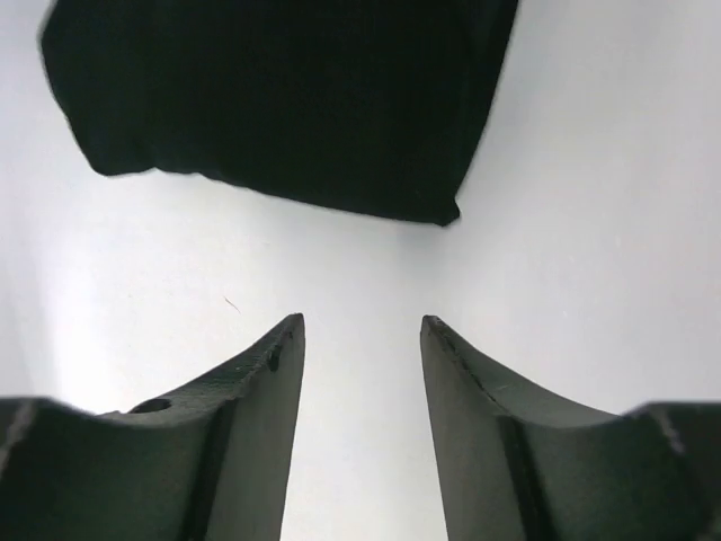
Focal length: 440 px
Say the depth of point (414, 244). Around 26.6 centimetres.
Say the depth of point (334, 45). Around 19.3 centimetres.
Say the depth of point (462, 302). Around 26.8 centimetres.
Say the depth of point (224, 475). Around 6.9 centimetres.
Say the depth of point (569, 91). Around 22.3 centimetres.
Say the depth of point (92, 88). Around 22.7 centimetres.
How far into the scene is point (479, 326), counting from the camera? That's 26.9 centimetres.
